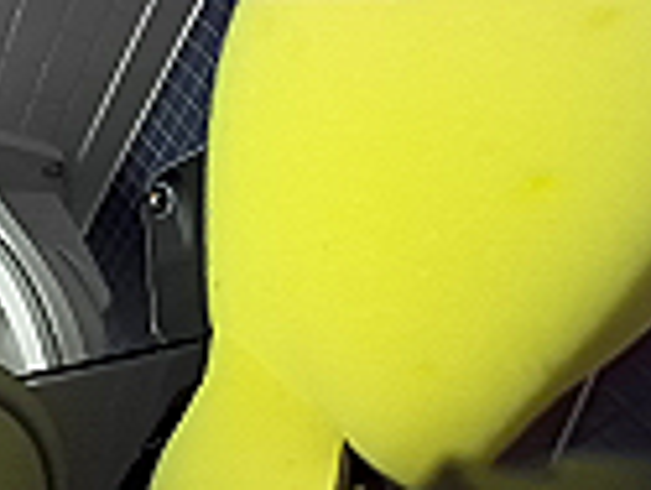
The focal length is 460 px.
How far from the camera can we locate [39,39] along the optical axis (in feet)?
2.83

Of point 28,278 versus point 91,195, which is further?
point 91,195

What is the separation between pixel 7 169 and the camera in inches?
37.84

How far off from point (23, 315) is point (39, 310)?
0.89 inches

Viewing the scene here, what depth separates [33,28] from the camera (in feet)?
2.78

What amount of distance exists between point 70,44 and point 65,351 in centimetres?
63.0

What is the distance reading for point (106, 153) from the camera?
114.0 centimetres

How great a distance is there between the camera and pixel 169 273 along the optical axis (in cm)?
69.1

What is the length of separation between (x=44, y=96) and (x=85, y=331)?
1.799 feet

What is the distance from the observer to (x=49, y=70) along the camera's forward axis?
36.02 inches

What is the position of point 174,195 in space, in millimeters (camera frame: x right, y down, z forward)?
(-229, -75, 683)

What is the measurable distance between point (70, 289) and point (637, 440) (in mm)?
843

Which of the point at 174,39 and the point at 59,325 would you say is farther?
the point at 174,39

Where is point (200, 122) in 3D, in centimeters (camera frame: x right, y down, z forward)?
(-29.2, -28.6, 105.6)

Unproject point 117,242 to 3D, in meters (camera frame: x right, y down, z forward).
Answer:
(-0.568, -0.007, 1.221)

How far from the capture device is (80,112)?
1017mm

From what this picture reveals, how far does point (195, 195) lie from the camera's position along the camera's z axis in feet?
2.18

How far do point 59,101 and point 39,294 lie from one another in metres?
0.49

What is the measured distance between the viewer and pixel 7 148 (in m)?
0.94

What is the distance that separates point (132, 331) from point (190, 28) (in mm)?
782

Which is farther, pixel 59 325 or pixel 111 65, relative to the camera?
pixel 111 65
